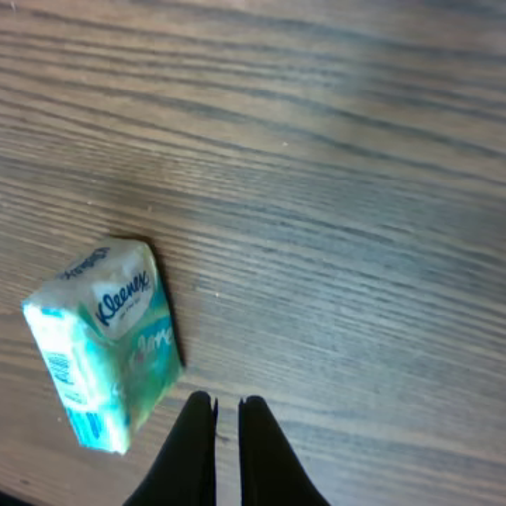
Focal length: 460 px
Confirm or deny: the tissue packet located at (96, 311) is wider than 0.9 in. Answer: Yes.
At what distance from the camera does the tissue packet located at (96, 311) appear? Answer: Approximately 6.3 in.
